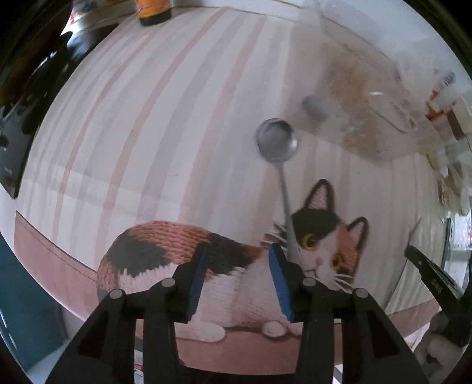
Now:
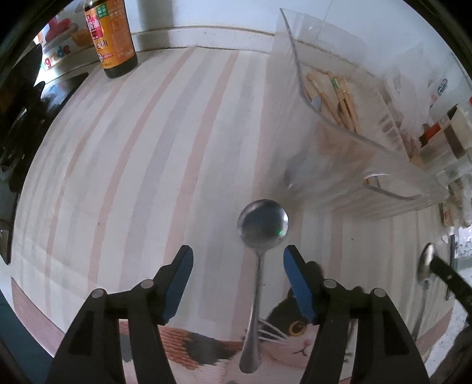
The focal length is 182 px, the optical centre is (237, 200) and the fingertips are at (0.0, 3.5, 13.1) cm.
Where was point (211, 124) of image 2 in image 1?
[244, 64]
